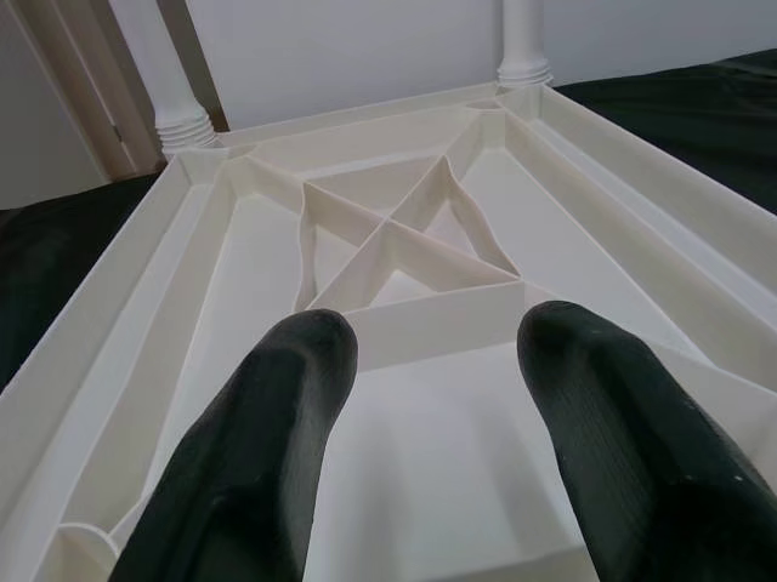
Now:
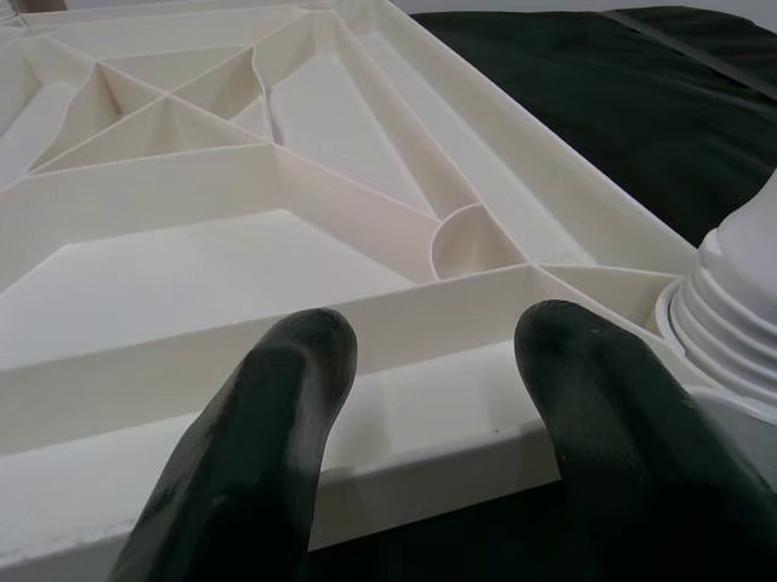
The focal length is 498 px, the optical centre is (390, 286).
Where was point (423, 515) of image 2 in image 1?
out of view
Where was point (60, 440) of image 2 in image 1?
out of view
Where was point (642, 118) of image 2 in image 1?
out of view
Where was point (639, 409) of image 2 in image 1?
on the gripper
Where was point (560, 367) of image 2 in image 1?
on the gripper
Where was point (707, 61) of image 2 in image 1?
out of view
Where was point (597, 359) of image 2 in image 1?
on the gripper
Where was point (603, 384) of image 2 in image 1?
on the gripper
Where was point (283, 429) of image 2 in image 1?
on the gripper
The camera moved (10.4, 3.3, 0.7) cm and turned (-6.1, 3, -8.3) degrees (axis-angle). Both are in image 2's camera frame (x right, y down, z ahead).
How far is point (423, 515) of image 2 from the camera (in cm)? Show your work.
Same point in image 1: out of view, so can't triangulate
Depth ~ 11.5 cm
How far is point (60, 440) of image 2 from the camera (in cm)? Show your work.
Same point in image 1: out of view, so can't triangulate
Depth ~ 12.5 cm
